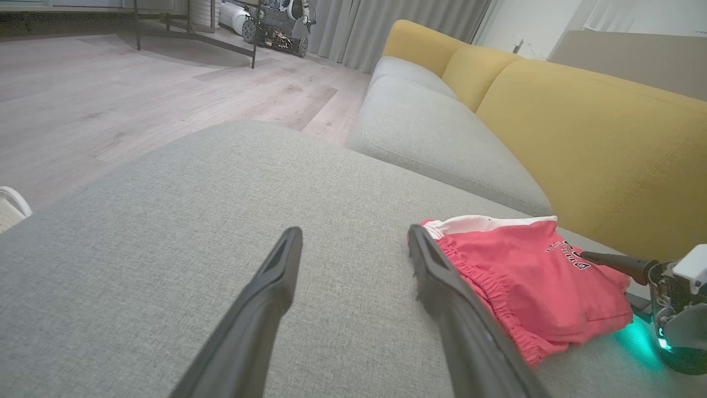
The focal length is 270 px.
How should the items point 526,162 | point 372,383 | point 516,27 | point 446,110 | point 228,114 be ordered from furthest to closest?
point 516,27, point 228,114, point 446,110, point 526,162, point 372,383

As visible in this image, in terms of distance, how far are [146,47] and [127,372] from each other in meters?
2.25

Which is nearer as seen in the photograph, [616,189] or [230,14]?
[616,189]

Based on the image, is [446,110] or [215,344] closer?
[215,344]

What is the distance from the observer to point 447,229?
0.918 feet

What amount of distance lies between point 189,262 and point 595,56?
1774 mm

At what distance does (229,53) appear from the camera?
7.079ft

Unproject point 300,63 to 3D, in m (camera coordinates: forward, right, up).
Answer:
(2.730, -0.543, 1.513)

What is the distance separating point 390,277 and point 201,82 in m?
1.72

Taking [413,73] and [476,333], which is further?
[413,73]

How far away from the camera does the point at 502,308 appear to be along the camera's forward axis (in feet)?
0.69

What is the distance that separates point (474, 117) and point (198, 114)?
1.22 meters

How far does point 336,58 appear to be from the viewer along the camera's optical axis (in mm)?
3457

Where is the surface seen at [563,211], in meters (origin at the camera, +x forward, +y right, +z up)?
(0.706, 0.561, -0.001)

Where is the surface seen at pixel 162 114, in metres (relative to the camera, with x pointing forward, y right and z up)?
(1.092, -0.789, 0.403)

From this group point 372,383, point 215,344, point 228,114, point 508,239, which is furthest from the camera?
point 228,114

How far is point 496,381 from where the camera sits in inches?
2.04

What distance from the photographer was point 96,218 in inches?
8.70

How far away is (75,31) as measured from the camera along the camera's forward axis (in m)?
1.55

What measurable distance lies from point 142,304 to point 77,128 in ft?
3.58

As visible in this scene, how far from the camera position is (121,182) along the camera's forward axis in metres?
0.27

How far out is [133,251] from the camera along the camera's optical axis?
20.3 cm

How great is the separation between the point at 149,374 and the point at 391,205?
10.83 inches
